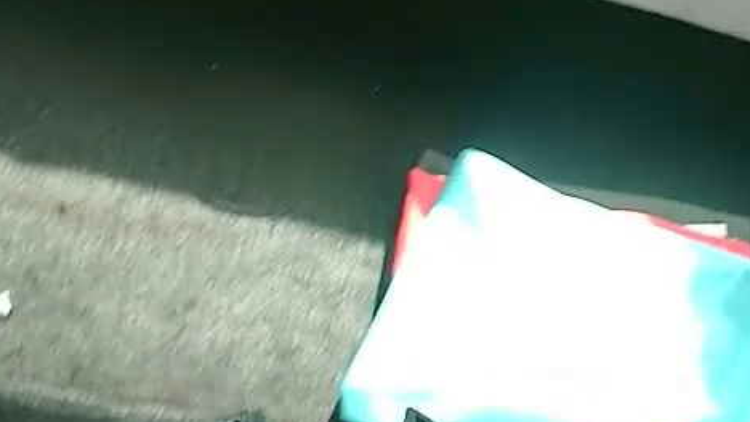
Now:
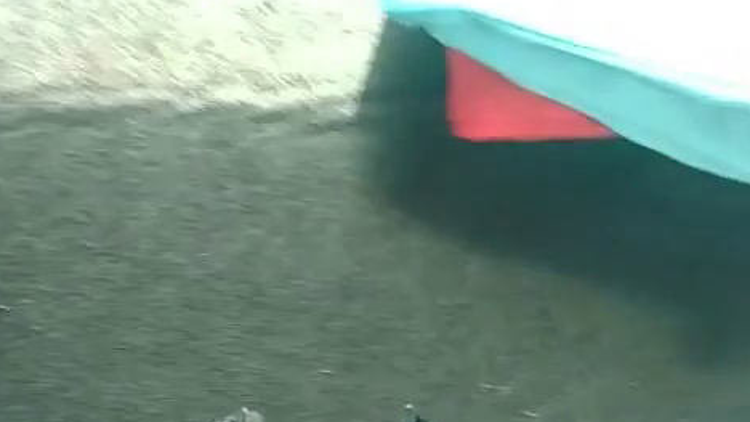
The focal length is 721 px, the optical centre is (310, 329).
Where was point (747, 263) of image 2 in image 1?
out of view
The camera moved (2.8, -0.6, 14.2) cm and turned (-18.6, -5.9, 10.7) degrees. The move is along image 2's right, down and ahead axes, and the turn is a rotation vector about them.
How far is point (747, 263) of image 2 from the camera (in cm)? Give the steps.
Same point in image 1: out of view, so can't triangulate
Estimated depth ≈ 20.9 cm
